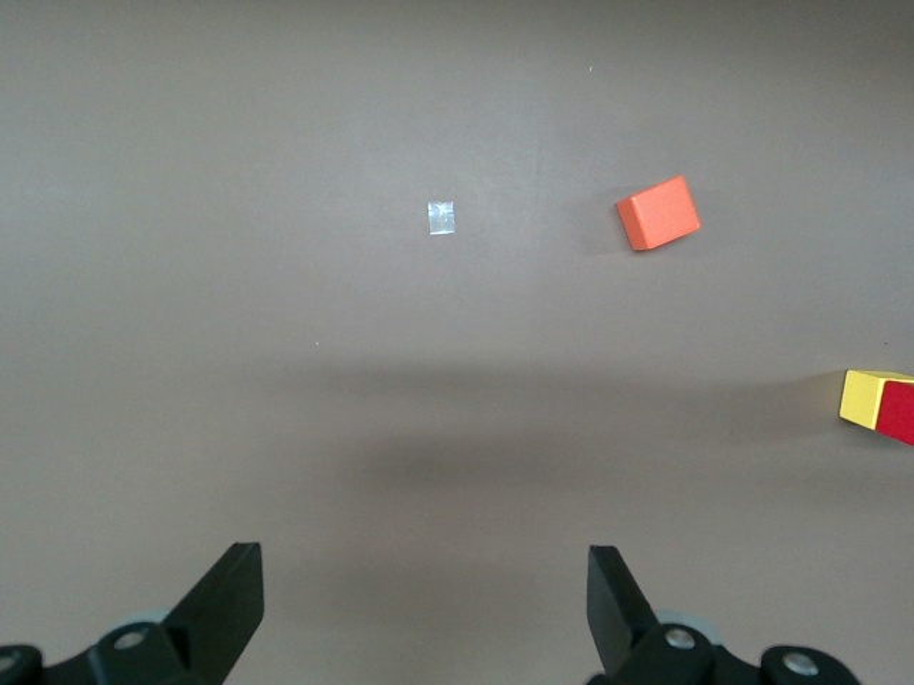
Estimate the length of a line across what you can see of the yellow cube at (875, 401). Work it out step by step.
Actual size ~ 5.6 cm
Endpoints: (870, 428), (881, 371)
Apparent size = sqrt((881 - 870)**2 + (428 - 371)**2) = 58 px
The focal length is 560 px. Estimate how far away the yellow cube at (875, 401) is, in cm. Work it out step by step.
Distance = focal length * actual size / apparent size = 560 * 5.6 / 58 = 54.1 cm
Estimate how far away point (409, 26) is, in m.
0.500
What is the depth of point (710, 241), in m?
0.527
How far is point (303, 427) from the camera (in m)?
0.557
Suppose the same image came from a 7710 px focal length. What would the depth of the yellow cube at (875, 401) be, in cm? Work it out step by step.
Distance = focal length * actual size / apparent size = 7710 * 5.6 / 58 = 744.4 cm
